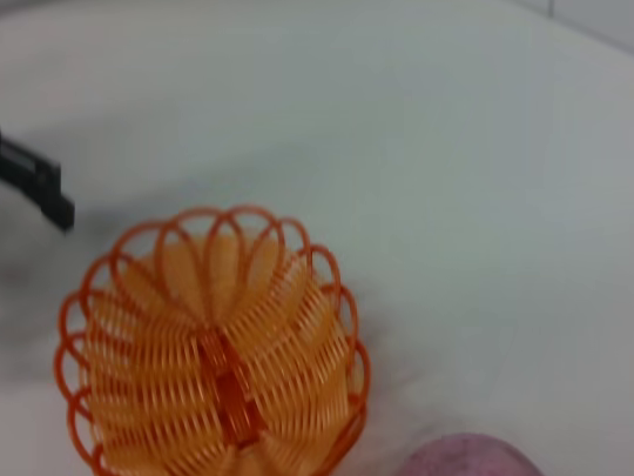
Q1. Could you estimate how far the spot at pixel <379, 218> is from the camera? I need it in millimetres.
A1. 416 mm.

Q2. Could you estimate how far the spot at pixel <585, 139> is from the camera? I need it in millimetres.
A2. 447 mm.

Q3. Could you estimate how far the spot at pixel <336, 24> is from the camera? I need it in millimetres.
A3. 632 mm.

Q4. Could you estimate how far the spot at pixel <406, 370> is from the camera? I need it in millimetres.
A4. 329 mm.

